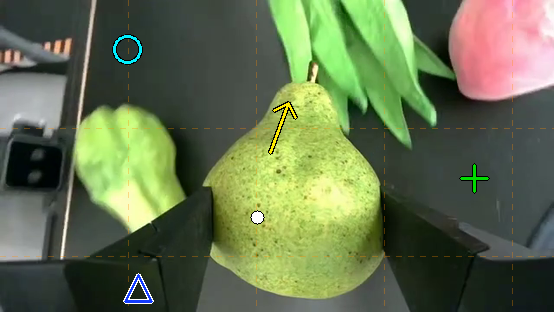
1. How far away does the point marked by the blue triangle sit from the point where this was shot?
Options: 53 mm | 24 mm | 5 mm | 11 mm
53 mm
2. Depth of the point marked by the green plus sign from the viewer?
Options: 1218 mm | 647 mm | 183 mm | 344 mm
183 mm
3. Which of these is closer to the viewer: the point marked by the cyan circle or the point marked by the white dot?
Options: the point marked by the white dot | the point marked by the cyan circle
the point marked by the white dot
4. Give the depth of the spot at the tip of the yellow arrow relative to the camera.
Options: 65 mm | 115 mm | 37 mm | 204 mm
115 mm
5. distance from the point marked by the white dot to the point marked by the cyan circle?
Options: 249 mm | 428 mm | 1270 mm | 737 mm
249 mm
